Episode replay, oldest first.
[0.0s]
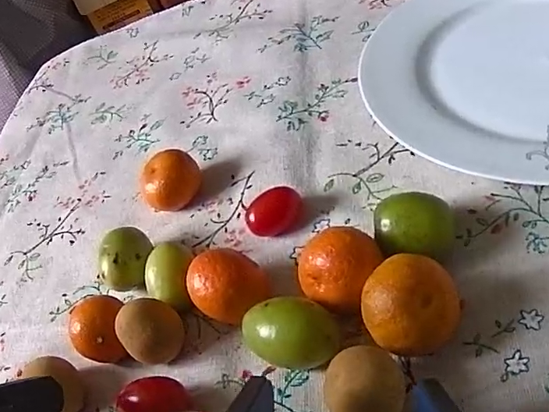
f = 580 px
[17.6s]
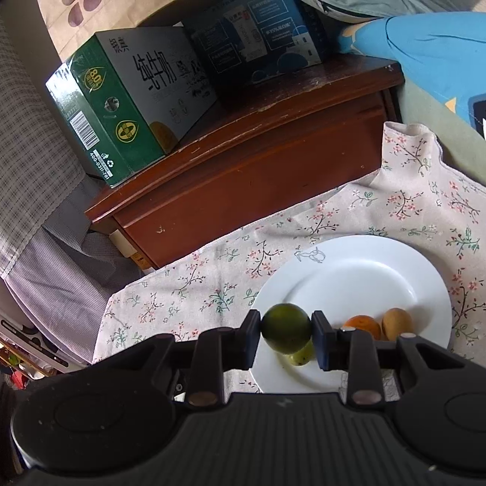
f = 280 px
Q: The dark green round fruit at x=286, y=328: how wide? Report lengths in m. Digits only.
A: 0.025
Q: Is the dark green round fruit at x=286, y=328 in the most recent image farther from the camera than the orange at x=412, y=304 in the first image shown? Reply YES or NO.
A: NO
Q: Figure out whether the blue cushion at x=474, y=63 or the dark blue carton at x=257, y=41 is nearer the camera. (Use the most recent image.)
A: blue cushion
